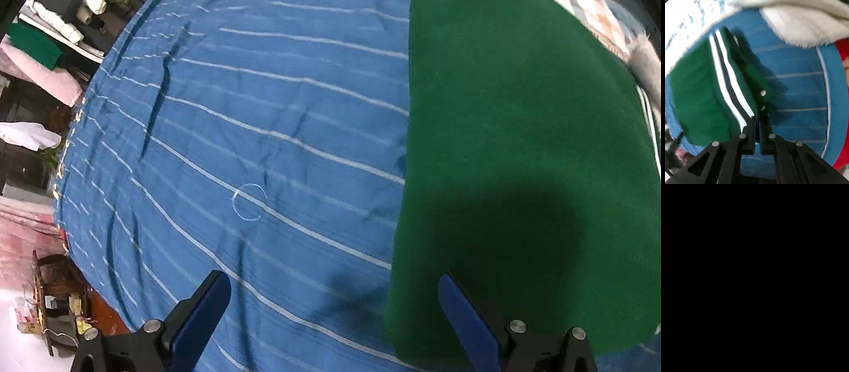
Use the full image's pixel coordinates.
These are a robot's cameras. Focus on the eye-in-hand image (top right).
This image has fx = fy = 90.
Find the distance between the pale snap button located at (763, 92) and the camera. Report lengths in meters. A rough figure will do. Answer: 0.13m
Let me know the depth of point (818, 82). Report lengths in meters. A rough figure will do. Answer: 0.11m
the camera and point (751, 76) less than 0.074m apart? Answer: nope
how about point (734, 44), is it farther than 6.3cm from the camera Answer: yep
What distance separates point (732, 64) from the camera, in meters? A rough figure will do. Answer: 0.13m
